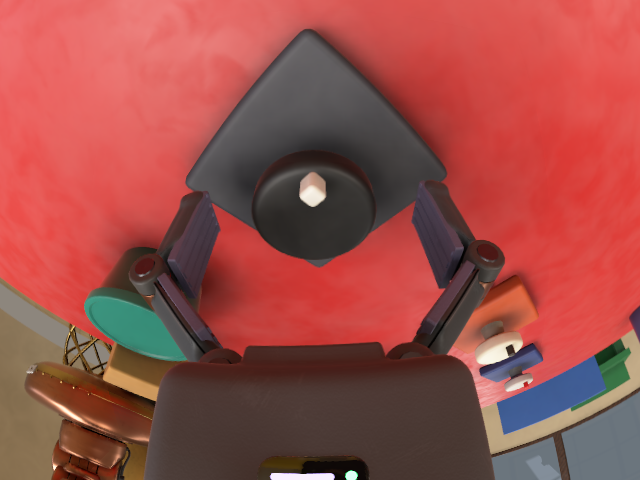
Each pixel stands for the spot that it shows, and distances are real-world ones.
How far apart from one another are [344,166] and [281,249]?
5.1cm

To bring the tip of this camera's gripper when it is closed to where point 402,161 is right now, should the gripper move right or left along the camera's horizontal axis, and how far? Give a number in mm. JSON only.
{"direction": "right", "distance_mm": 46}

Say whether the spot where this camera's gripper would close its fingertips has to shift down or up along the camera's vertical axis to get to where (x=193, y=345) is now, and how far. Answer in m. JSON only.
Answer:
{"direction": "down", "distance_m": 0.048}

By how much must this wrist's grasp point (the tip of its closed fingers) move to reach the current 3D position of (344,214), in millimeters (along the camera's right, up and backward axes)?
(13, -6, 11)

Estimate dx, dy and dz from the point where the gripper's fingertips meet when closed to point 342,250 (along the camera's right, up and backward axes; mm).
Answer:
(14, -22, -5)

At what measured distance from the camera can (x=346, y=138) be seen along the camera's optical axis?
136mm

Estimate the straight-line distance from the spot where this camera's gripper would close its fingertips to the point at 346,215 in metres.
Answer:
0.02

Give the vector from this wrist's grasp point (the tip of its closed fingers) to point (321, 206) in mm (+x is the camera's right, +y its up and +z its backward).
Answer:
(3, -3, 14)

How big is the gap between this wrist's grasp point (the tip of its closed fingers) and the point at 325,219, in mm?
13

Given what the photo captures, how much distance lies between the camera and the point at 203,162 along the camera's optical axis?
14.4 centimetres

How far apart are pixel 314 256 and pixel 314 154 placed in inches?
2.03

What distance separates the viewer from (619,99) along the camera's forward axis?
11.2cm

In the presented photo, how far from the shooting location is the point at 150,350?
0.23 meters

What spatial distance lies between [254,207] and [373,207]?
5.1 centimetres

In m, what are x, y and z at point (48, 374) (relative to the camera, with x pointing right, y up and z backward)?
(-0.532, -0.264, -0.353)

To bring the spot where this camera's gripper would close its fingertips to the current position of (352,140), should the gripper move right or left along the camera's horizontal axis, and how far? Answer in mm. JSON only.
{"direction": "right", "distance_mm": 19}

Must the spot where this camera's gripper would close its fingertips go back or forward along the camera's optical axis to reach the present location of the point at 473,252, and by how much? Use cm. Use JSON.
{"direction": "back", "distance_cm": 4.4}

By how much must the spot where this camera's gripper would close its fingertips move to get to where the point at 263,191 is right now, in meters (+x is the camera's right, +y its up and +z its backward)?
(-0.020, 0.003, 0.019)

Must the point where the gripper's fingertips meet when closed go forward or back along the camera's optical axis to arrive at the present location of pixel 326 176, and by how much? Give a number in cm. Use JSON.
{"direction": "back", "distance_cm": 2.4}

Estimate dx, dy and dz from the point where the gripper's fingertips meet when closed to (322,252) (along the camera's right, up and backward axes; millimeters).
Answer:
(4, -23, -6)
